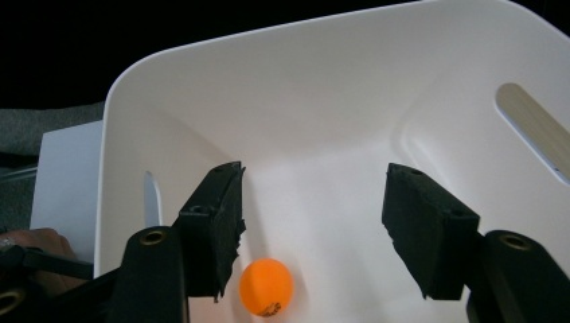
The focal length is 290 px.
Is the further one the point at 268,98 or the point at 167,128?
the point at 268,98

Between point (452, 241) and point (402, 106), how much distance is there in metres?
0.23

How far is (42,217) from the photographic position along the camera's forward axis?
276 millimetres

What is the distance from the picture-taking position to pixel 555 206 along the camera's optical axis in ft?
0.64

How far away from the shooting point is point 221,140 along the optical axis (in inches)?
9.47

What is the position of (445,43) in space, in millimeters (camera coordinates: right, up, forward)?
(124, 90, 223)

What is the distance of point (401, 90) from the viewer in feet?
0.84

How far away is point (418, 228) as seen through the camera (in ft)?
0.26

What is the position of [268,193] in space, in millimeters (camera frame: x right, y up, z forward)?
(-16, -31, 282)

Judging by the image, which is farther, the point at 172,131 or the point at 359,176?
the point at 359,176

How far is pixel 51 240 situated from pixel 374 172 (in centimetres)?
26.9

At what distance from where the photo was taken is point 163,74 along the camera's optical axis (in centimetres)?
17.4

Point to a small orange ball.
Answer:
(266, 287)

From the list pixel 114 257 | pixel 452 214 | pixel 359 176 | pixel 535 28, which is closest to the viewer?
pixel 452 214

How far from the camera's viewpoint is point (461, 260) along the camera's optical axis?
0.07 meters

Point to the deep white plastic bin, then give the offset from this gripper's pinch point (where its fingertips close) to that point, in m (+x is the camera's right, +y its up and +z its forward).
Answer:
(336, 86), offset (0.033, 0.066, 0.121)

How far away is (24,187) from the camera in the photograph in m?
1.05

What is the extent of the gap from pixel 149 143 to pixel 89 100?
3.669 ft

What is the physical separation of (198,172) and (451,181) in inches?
9.03
